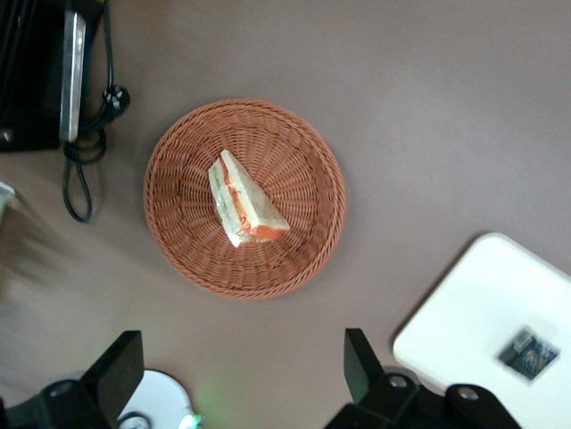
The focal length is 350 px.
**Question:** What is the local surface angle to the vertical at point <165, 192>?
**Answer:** 31 degrees

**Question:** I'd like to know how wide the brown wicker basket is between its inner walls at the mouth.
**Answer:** 27.5 cm

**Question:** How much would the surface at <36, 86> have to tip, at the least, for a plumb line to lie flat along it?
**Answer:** 4 degrees

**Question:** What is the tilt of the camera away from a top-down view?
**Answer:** 14 degrees

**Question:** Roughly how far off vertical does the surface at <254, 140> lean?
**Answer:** 86 degrees

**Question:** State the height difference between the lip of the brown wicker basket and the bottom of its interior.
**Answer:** 4.0 cm

